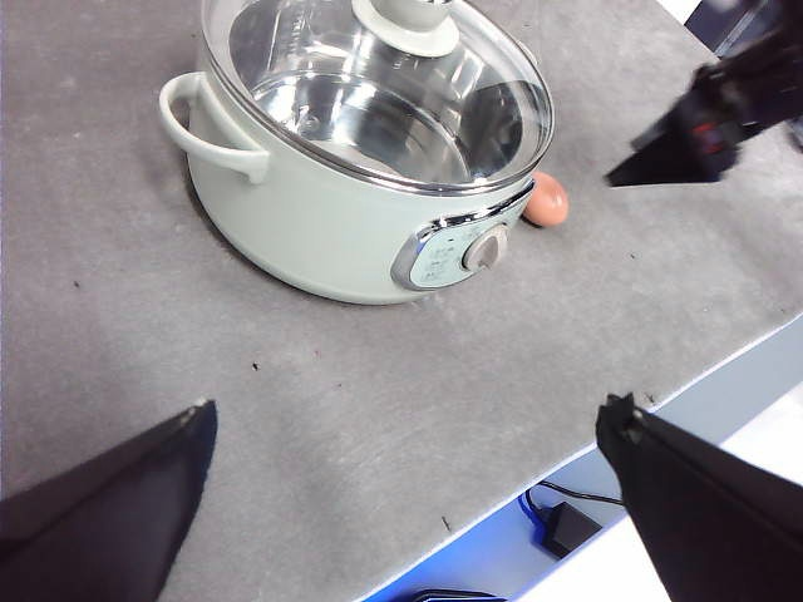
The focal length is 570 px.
**Question:** Where does the lid sit relative to the end effector, in its frame, along all three axes?
A. right 3.8 centimetres, down 3.6 centimetres and forward 40.4 centimetres
B. right 3.8 centimetres, up 3.6 centimetres and forward 40.4 centimetres
C. left 3.8 centimetres, down 3.6 centimetres and forward 40.4 centimetres
D. left 3.8 centimetres, up 3.6 centimetres and forward 40.4 centimetres
**Answer:** D.

**Question:** How far ahead of the fingertips, in the direction they point, is the knob at (489, 247)?
A. 89.1 centimetres
B. 47.8 centimetres
C. 166.1 centimetres
D. 25.6 centimetres
**Answer:** D.

**Question:** Sideways adjustment for the knob at (489, 247)?
A. right 5.3 centimetres
B. left 5.3 centimetres
**Answer:** A.

**Question:** Looking at this frame, how far are the fingertips from the egg?
A. 28.1 centimetres
B. 17.7 centimetres
C. 44.5 centimetres
D. 70.5 centimetres
**Answer:** C.

